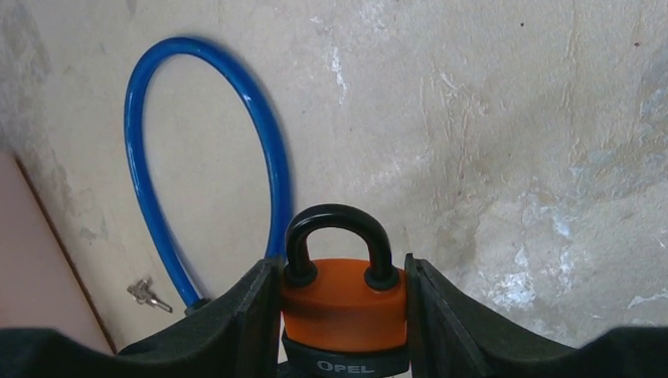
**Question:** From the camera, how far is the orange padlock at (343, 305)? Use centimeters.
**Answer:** ~13.8 cm

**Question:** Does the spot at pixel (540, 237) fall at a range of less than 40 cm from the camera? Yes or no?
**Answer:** yes

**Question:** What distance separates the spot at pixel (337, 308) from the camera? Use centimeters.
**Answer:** ~13.8 cm

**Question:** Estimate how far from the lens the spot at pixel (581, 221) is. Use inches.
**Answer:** ~7.4 in

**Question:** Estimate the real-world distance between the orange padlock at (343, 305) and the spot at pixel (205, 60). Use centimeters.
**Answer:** ~21.0 cm

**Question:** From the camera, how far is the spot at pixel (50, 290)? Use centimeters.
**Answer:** ~49.8 cm

